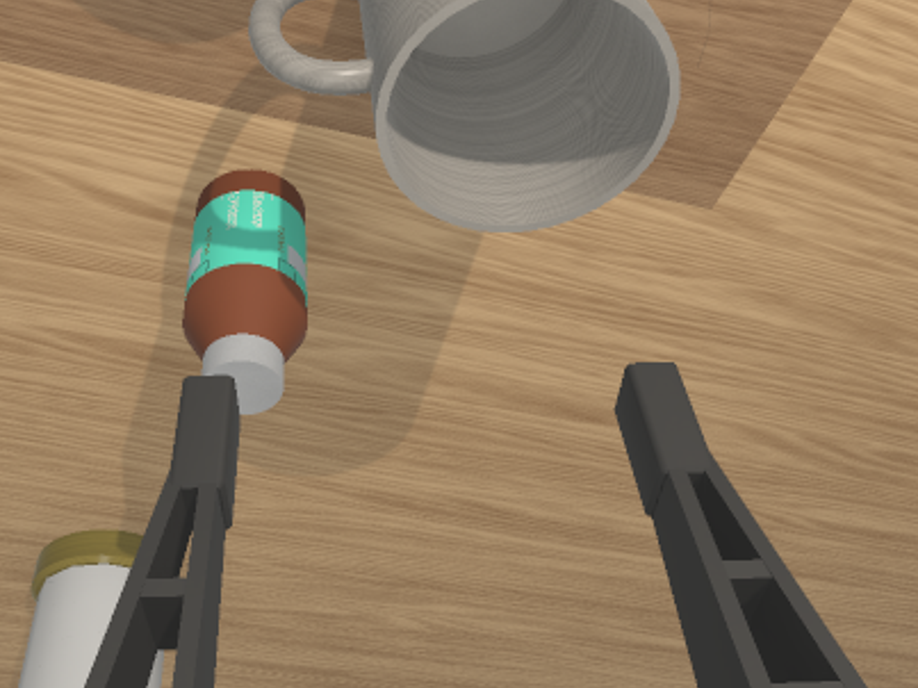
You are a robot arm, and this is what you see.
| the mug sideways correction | right 6 cm |
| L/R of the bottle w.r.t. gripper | left |
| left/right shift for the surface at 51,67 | left 12 cm |
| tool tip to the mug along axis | 23 cm |
